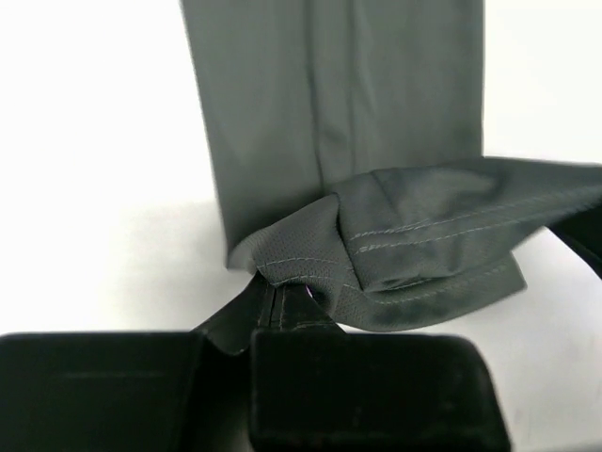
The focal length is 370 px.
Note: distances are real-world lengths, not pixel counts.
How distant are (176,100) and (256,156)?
2.21 inches

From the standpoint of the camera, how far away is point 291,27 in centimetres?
21.5

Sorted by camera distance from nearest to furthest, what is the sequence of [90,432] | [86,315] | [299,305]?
[90,432], [299,305], [86,315]

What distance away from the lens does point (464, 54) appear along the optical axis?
23.7cm

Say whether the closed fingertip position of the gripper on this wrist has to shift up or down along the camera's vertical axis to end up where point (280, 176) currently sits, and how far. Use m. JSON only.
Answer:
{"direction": "up", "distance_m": 0.050}

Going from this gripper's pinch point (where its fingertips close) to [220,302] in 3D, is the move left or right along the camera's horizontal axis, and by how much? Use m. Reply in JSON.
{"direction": "left", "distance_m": 0.043}

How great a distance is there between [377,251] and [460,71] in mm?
169

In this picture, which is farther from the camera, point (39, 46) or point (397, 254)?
point (39, 46)

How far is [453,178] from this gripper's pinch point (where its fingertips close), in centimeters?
8.6

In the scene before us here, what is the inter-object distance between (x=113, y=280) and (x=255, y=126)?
0.425 ft

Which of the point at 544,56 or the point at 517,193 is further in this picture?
the point at 544,56

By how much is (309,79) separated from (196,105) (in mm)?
70

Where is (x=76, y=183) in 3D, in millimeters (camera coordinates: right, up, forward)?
(-126, 27, 213)

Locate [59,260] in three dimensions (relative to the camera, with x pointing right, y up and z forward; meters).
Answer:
(-0.141, -0.019, 0.221)

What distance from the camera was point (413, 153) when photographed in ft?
0.806

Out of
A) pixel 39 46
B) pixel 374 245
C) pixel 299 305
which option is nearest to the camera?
pixel 299 305

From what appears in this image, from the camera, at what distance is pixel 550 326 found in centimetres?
29.9

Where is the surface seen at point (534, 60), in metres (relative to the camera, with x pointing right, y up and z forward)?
(0.163, 0.114, 0.247)

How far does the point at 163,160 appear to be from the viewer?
8.62 inches

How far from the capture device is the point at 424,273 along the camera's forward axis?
144 millimetres

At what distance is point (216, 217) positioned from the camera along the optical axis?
0.232m

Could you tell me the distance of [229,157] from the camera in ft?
0.740

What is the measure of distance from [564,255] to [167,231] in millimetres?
297

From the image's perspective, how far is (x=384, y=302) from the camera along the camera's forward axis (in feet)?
0.471

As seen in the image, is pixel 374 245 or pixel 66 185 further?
pixel 66 185

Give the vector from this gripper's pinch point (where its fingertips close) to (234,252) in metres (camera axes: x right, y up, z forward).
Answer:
(-0.032, 0.002, 0.084)

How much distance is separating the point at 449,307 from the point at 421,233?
3.5 cm
